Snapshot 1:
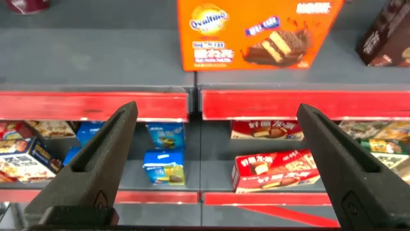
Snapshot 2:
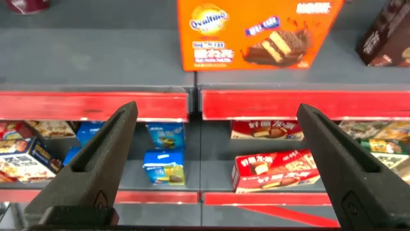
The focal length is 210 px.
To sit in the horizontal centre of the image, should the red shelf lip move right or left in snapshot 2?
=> Right.
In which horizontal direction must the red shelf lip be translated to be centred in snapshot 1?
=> Right.
